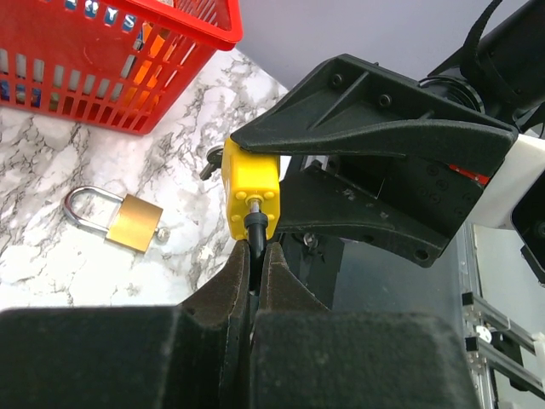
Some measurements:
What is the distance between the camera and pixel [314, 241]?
592 millimetres.
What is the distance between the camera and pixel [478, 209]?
182 millimetres.
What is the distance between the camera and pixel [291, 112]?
166 millimetres.
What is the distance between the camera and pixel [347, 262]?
630 millimetres.
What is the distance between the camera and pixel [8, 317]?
34 millimetres.
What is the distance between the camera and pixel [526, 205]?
167 millimetres.
